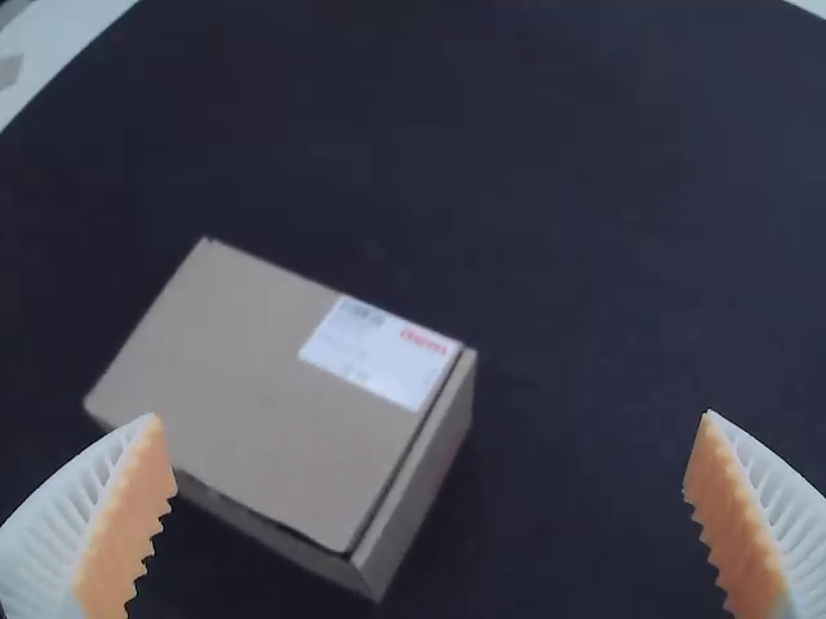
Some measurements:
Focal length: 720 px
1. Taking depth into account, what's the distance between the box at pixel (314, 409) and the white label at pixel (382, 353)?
The estimated distance from the white label at pixel (382, 353) to the box at pixel (314, 409) is 0.044 m.
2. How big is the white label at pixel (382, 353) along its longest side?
The real-world length of the white label at pixel (382, 353) comes to approximately 0.067 m.
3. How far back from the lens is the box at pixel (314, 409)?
Looking through the camera, the box at pixel (314, 409) is about 0.336 m away.
